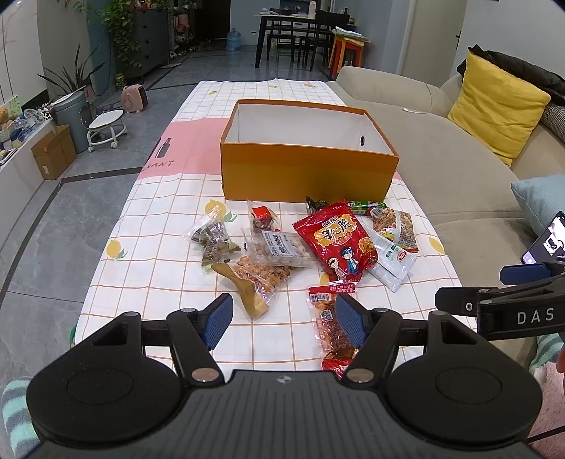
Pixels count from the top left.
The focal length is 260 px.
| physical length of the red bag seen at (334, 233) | 0.116 meters. |
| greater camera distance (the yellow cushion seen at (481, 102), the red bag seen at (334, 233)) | The yellow cushion. |
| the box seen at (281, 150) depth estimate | 0.388 meters. |
